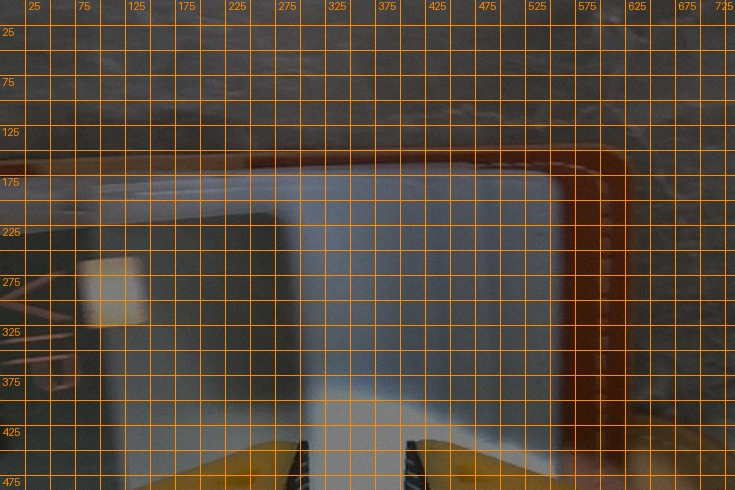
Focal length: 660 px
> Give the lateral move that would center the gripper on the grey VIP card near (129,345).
left: 4 centimeters
